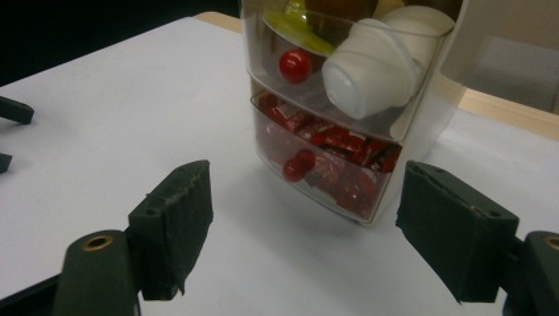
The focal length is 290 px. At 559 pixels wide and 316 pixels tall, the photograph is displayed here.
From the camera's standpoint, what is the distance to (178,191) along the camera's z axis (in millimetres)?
75

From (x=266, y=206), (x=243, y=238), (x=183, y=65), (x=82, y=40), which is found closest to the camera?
(x=243, y=238)

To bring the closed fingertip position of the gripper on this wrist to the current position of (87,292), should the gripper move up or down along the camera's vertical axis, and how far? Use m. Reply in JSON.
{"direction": "down", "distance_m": 0.017}

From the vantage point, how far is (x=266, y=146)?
24.3cm

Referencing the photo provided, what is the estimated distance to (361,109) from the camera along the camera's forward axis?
0.152 metres

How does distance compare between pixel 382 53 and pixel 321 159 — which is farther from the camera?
pixel 321 159

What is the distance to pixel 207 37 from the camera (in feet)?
1.646

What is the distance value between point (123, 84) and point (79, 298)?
0.418 metres

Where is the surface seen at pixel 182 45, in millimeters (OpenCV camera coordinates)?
(-163, -190, 481)

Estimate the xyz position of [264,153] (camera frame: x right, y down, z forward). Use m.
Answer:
(-0.013, -0.004, 0.251)

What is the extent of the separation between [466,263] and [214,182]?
23.2 centimetres

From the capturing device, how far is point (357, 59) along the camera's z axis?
0.145 metres

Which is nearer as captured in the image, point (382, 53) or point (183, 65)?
point (382, 53)

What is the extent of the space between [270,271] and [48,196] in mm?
221

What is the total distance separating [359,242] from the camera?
228mm

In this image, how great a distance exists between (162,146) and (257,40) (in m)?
0.180

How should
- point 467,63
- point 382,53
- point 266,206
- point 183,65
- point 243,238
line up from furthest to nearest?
1. point 183,65
2. point 266,206
3. point 243,238
4. point 467,63
5. point 382,53

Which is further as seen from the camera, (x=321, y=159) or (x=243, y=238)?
(x=243, y=238)

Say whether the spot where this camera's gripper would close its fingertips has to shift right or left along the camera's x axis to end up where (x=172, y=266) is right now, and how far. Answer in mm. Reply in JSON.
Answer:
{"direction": "left", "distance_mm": 34}

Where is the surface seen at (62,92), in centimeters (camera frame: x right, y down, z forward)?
(-29.6, -8.9, 38.9)

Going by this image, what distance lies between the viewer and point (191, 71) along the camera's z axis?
0.421 meters

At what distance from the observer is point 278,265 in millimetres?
216

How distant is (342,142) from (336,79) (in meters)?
0.056

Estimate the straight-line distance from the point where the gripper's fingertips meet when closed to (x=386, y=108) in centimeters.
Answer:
7.0

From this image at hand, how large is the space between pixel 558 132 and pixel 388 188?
0.315 meters

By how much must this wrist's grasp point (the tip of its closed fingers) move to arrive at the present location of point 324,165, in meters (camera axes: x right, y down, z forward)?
(0.024, -0.001, 0.094)

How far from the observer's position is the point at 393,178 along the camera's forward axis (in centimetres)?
18.2
